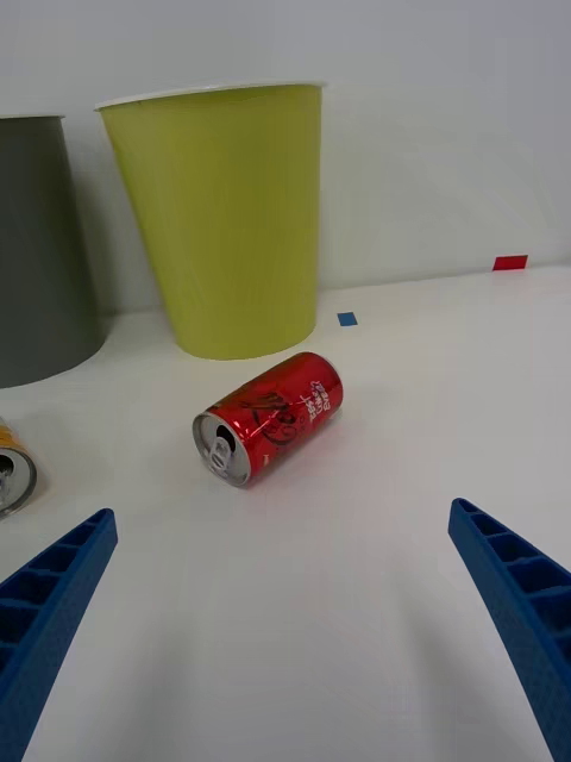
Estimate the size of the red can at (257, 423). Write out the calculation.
True span ≈ 11.0 cm
Edge pixels: (206, 460), (334, 370)
Span in the image = √((334 - 206)² + (460 - 370)²) = 156 px
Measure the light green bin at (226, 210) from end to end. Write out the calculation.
True span ≈ 23.0 cm
Edge pixels: (208, 88), (223, 359)
Span in the image = √((223 - 208)² + (359 - 88)²) = 271 px
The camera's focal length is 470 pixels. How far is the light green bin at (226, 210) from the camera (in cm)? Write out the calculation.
Depth = focal length · true span / span in the image = 470 · 23.0 / 271 = 39.9 cm
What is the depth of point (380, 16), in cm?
46.9
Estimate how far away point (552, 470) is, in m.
0.291
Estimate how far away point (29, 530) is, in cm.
28.7
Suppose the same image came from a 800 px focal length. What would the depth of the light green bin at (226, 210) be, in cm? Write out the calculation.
Depth = focal length · true span / span in the image = 800 · 23.0 / 271 = 67.9 cm
